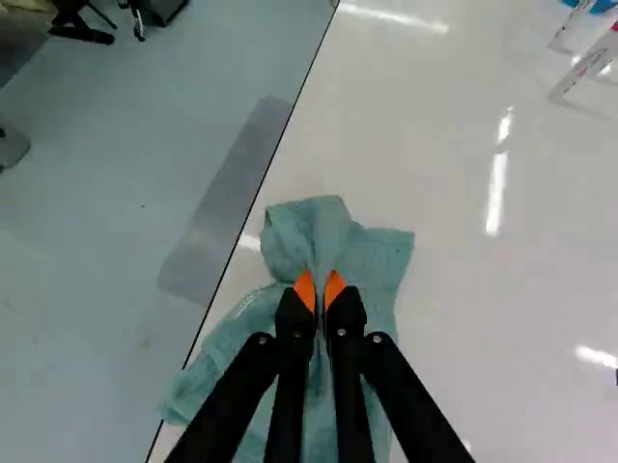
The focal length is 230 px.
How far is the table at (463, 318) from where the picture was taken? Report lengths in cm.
about 21.6 centimeters
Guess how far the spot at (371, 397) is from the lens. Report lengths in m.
about 0.166 meters
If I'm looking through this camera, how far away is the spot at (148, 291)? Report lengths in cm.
about 100.2 centimeters
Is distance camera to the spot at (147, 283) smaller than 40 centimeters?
no
